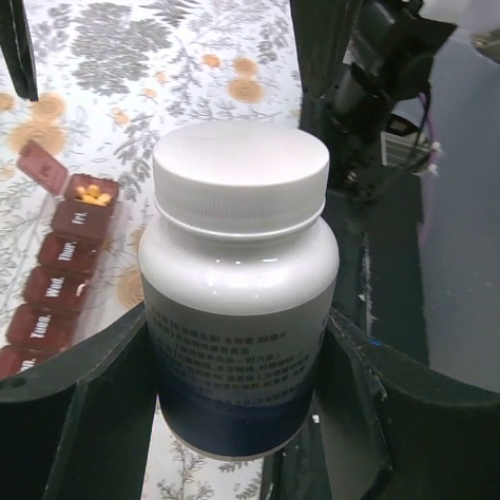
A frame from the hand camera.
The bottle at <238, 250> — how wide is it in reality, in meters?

approximately 0.044m

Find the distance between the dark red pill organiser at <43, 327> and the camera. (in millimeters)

approximately 266mm

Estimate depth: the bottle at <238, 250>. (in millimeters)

approximately 83mm

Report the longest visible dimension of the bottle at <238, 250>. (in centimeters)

approximately 9.4cm

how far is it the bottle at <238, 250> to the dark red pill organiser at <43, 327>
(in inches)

approximately 8.9in

